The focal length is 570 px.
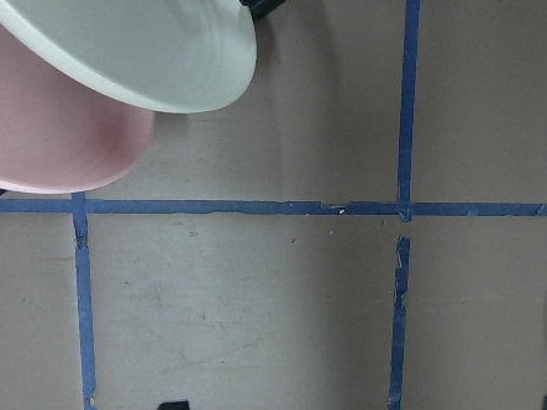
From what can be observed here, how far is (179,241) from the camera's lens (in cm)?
43.5

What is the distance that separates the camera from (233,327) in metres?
0.447

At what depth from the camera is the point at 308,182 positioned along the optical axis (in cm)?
42.6

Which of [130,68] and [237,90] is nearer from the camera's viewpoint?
[130,68]

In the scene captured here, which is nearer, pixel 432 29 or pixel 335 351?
pixel 432 29

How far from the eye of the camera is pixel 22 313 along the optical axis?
0.446 meters

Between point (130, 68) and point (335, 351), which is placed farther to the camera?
point (335, 351)

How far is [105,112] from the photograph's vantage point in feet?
1.157

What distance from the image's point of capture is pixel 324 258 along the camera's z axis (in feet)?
1.433

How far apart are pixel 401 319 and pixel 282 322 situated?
94 mm

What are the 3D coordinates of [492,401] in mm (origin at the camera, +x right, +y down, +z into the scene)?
(180, 162, 459)

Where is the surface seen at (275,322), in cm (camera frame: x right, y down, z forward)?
(0.2, 9.2, 44.7)

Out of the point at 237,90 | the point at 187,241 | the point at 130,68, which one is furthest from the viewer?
the point at 187,241

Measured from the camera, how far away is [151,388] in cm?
45.7

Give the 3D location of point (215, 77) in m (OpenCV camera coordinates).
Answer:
(-0.034, -0.075, 0.339)

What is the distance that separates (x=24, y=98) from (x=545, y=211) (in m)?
0.367

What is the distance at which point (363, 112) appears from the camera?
1.364 feet

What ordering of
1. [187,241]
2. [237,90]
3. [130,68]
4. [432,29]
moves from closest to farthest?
1. [130,68]
2. [237,90]
3. [432,29]
4. [187,241]

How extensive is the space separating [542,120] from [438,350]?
0.642 feet

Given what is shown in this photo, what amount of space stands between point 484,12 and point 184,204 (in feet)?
0.847

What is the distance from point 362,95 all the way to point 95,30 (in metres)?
0.199

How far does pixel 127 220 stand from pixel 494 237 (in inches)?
10.97

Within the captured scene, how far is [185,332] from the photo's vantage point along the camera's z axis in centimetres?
44.8
